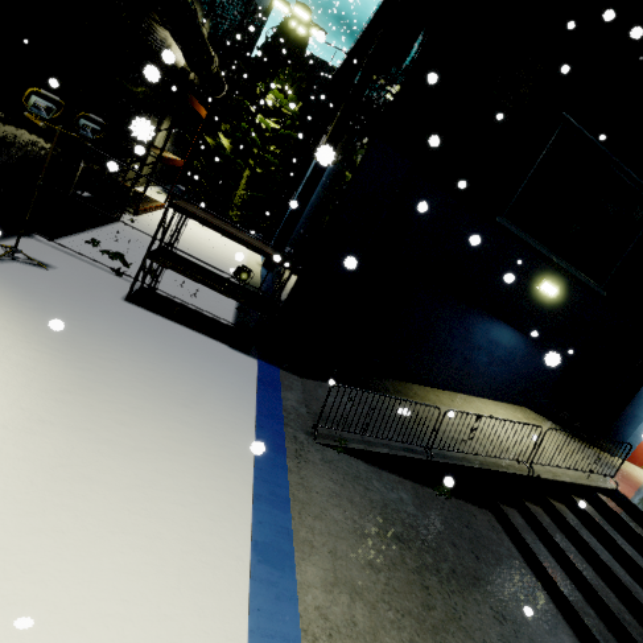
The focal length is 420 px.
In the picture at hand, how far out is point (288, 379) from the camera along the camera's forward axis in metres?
8.83

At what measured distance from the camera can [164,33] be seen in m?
16.0

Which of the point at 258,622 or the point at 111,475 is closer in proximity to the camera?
the point at 258,622

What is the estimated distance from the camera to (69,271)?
840 cm

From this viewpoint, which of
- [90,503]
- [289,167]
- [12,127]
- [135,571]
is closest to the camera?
[135,571]

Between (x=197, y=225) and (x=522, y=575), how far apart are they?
18.5 meters

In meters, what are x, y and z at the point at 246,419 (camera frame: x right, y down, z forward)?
(-1.14, 1.53, 6.60)

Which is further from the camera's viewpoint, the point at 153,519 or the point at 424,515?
the point at 424,515

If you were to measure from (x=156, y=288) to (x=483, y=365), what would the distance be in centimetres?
825

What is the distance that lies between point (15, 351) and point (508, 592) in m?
7.31

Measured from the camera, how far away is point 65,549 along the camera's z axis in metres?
3.44

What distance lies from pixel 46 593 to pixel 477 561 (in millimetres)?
5490

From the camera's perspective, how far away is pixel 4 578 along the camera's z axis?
3.05m

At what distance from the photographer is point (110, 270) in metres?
9.52

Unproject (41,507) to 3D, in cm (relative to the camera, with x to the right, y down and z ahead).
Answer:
(-234, 158, 369)

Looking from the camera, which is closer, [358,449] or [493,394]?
[358,449]

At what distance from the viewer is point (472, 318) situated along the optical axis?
34.4 feet

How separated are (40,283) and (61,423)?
367 centimetres

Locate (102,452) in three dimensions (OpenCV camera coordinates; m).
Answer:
(-2.28, 1.39, 4.58)

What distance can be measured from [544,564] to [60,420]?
23.9ft

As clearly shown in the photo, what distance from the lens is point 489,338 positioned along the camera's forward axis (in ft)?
35.1

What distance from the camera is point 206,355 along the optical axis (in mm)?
7998

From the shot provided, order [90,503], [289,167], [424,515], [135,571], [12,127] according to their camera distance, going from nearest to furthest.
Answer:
[135,571] → [90,503] → [424,515] → [12,127] → [289,167]
